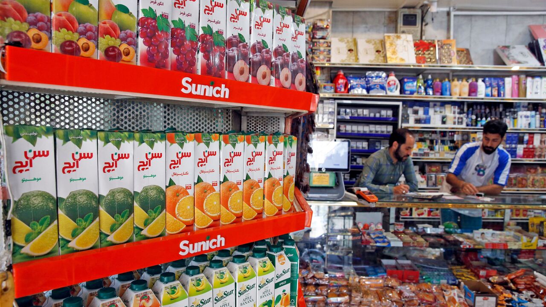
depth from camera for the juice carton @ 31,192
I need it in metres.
0.58 m
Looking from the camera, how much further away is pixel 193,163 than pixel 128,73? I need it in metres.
0.14 m
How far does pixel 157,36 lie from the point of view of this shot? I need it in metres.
0.68 m
